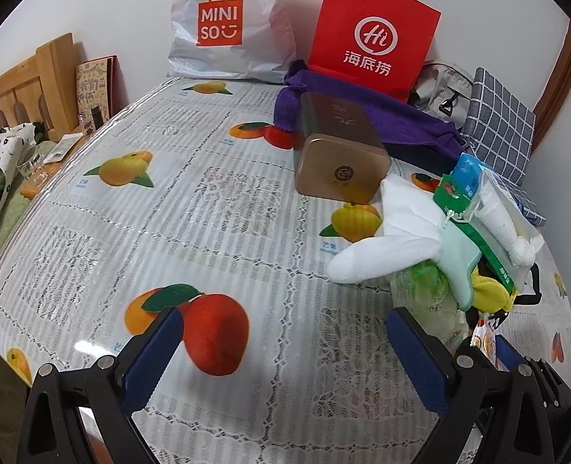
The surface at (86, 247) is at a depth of 15.4cm.
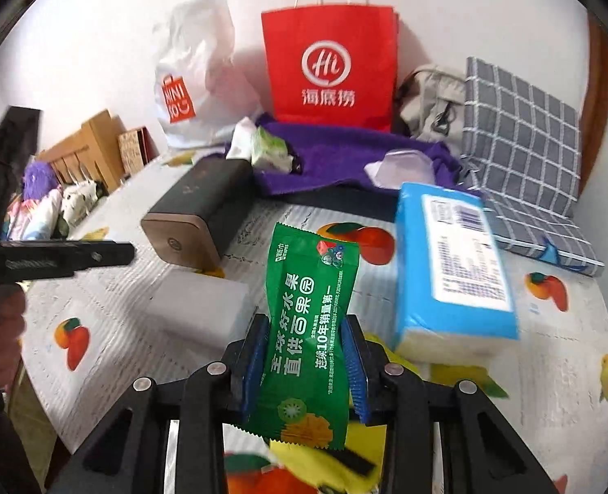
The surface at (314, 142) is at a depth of 42.5cm.
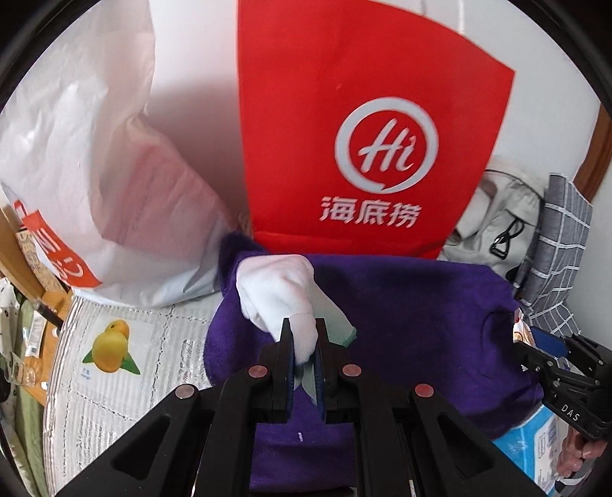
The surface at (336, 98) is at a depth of 12.9cm.
